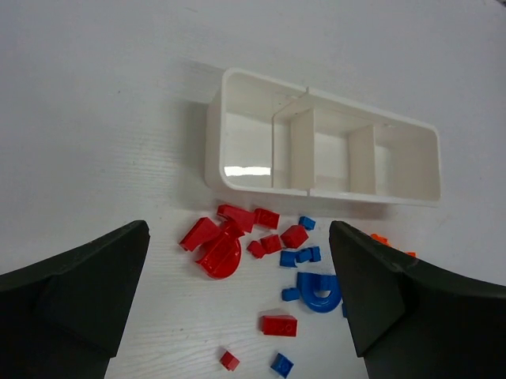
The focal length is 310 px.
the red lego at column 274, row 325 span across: 1.9cm.
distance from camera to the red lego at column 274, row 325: 29.2cm.
